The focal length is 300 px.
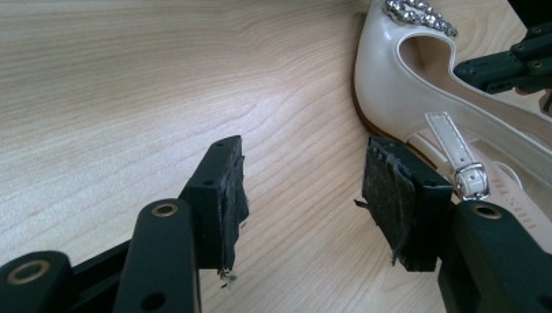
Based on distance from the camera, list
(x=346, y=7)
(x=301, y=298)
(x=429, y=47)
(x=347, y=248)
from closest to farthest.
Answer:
(x=301, y=298) → (x=347, y=248) → (x=429, y=47) → (x=346, y=7)

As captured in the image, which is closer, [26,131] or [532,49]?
[26,131]

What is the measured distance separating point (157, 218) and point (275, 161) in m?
0.102

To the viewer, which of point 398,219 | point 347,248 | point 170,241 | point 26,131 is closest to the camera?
point 170,241

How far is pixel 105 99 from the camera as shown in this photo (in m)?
0.136

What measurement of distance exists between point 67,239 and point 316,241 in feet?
0.372

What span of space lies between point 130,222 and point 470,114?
0.583ft

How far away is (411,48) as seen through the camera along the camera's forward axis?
0.222 meters

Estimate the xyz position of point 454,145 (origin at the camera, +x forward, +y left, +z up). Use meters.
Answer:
(0.138, -0.083, 0.005)

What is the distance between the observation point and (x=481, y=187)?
117 millimetres

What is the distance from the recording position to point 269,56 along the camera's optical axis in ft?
0.622

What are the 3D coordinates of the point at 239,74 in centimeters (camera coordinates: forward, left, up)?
(17.4, 2.1, 4.8)

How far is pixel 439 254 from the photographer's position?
0.254 ft

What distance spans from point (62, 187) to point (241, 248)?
79 millimetres

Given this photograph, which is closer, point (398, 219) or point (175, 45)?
point (398, 219)

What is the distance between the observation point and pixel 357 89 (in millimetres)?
204

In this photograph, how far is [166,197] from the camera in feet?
0.438

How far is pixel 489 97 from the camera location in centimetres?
18.9

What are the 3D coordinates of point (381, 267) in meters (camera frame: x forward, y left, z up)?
(0.175, -0.062, -0.065)

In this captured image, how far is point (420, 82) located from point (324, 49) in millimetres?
73

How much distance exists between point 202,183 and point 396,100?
148mm

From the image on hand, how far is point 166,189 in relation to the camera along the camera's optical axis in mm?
135

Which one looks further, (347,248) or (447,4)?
(447,4)
